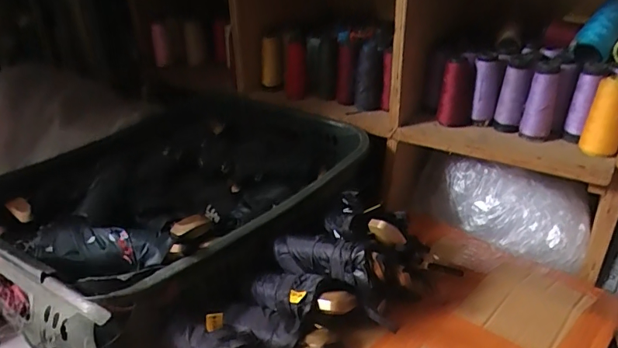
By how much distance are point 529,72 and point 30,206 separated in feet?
2.493

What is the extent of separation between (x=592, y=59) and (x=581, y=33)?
45 mm

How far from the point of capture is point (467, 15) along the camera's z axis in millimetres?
841

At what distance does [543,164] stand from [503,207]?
14.3 centimetres

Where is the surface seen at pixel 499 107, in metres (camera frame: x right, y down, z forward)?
(0.311, -0.108, 0.757)

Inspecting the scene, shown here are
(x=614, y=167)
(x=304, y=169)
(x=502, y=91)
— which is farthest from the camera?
(x=304, y=169)

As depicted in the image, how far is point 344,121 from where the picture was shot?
2.712 ft

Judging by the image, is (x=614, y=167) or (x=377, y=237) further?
(x=614, y=167)

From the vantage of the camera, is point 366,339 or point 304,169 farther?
point 304,169

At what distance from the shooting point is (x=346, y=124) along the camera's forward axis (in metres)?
0.824

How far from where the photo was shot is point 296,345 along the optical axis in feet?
1.629

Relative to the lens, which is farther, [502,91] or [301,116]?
[301,116]

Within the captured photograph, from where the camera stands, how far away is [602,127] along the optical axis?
65.9 centimetres

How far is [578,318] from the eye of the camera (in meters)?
0.564

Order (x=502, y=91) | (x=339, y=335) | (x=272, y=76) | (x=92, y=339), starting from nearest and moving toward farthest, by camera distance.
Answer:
(x=92, y=339)
(x=339, y=335)
(x=502, y=91)
(x=272, y=76)

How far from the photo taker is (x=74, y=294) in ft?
1.552

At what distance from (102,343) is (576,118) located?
0.716m

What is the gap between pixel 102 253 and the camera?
0.519m

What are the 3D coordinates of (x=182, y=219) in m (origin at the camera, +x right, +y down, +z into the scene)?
(-0.164, 0.059, 0.603)

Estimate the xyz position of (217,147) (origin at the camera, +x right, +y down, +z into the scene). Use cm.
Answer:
(-16.9, -5.0, 85.8)

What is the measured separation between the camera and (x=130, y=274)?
500 mm

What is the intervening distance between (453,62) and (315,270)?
42.1cm

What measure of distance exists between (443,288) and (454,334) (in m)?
0.073
